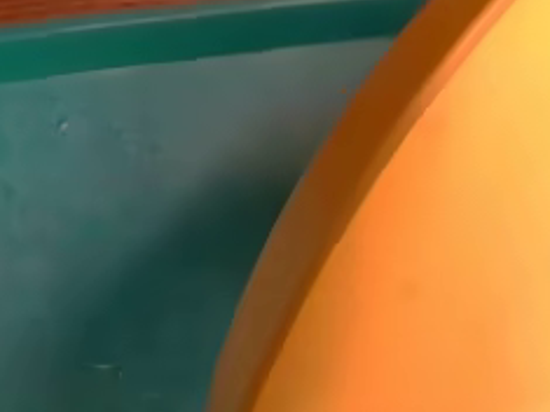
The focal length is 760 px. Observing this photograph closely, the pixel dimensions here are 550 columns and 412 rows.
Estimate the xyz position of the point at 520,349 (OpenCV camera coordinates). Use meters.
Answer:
(0.039, 0.023, 0.125)

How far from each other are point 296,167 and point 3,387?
12.7 cm

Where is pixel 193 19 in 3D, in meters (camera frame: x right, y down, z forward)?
(-0.029, -0.064, 0.261)

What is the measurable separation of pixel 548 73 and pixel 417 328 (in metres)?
0.040

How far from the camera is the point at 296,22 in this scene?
26.9 cm

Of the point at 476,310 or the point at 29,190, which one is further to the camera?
the point at 29,190

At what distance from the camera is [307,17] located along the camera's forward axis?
0.883 feet

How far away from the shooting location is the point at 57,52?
0.845ft

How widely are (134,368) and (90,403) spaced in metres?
0.019

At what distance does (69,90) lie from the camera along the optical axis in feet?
0.858

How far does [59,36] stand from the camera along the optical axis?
255 mm

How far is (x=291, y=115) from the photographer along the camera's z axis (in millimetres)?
272

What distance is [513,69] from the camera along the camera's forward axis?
10.6cm

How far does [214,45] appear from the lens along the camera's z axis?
267 mm

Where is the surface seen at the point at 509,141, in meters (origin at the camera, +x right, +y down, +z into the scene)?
(0.032, -0.009, 0.110)

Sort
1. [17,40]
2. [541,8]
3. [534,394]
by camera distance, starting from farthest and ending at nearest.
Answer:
[17,40] > [534,394] > [541,8]

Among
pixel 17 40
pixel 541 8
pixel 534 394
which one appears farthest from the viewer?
pixel 17 40

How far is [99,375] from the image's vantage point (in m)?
0.258

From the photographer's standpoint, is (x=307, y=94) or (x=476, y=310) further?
(x=307, y=94)

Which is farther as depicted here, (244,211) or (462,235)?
(244,211)

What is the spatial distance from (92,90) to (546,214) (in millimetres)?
184

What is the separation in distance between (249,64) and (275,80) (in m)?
0.011

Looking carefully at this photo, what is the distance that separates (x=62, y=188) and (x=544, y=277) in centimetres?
18.1
